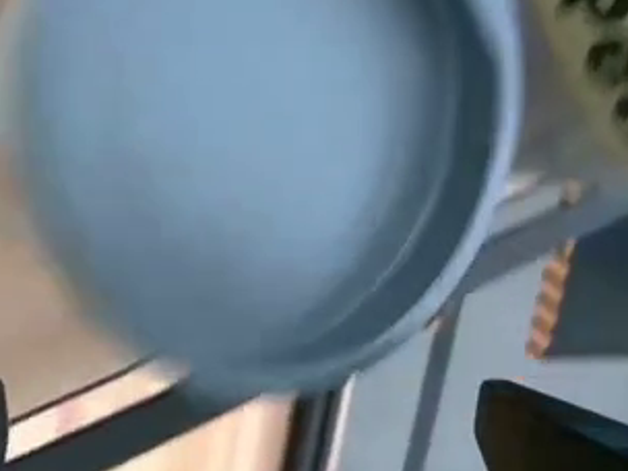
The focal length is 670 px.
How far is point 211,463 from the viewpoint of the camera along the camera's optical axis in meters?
0.354

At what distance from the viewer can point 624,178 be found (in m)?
0.142

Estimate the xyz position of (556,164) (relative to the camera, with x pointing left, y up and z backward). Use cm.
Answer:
(-4.9, 1.4, -15.1)

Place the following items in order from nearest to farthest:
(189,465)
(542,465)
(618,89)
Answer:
(542,465) → (618,89) → (189,465)

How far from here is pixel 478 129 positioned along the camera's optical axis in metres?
0.103

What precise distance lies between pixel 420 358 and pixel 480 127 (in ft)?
1.153

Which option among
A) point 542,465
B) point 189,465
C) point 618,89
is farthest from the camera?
point 189,465

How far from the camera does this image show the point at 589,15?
124 millimetres

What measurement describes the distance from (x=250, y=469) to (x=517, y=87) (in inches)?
12.38

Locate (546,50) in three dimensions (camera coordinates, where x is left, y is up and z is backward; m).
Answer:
(-0.040, 0.033, -0.132)

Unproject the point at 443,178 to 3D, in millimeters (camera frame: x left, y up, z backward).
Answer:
(-18, 8, -103)

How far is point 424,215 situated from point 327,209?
1.4 cm

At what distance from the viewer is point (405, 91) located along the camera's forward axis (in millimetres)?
102

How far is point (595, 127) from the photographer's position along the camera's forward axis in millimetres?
134

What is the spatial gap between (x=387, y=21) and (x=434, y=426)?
0.395 m

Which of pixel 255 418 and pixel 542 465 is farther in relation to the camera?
pixel 255 418

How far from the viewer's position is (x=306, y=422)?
0.385 m

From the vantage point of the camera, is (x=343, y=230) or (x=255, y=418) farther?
(x=255, y=418)

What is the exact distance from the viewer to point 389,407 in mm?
428

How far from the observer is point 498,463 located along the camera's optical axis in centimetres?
10.5

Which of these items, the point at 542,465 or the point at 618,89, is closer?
the point at 542,465

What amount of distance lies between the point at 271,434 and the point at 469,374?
0.159 m
